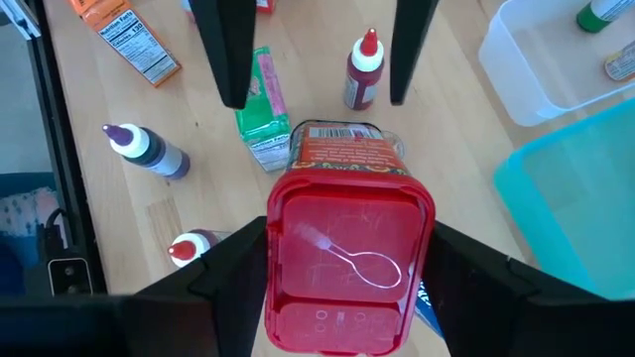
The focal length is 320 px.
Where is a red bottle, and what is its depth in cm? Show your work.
Position in the image: (364, 73)
Edges: (346, 64), (381, 74)
Size in pixels = sqrt((381 - 346)**2 + (74 - 64)**2) = 36 px
Real size ~ 3.4 cm
Distance from the camera = focal length * real size / size in pixels = 320 * 3.4 / 36 = 30.2 cm
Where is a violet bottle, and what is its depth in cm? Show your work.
Position in the image: (150, 152)
Edges: (138, 165), (152, 131)
Size in pixels = sqrt((152 - 138)**2 + (165 - 131)**2) = 37 px
Real size ~ 3.3 cm
Distance from the camera = focal length * real size / size in pixels = 320 * 3.3 / 37 = 28.5 cm
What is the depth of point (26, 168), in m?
0.382
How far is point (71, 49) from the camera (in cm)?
40.6
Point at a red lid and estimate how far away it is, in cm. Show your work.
Position in the image: (347, 252)
Edges: (269, 258), (422, 265)
Size in pixels = sqrt((422 - 269)**2 + (265 - 258)**2) = 153 px
Real size ~ 4.4 cm
Distance from the camera = focal length * real size / size in pixels = 320 * 4.4 / 153 = 9.2 cm
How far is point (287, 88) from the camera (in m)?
0.383
